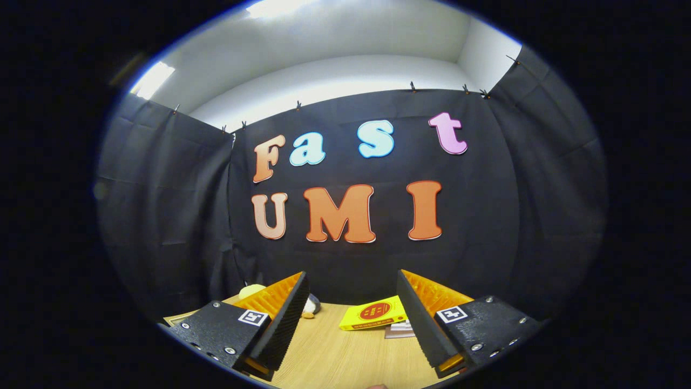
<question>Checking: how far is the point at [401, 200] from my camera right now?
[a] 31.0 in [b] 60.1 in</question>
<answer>a</answer>
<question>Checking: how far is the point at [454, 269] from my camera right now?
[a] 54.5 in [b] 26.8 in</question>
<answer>b</answer>
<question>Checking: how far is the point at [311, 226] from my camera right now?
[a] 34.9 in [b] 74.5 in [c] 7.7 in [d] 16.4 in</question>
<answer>a</answer>
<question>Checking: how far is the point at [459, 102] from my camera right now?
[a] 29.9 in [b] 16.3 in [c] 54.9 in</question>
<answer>a</answer>
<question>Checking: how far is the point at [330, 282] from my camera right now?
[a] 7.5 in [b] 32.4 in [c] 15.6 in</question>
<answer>b</answer>
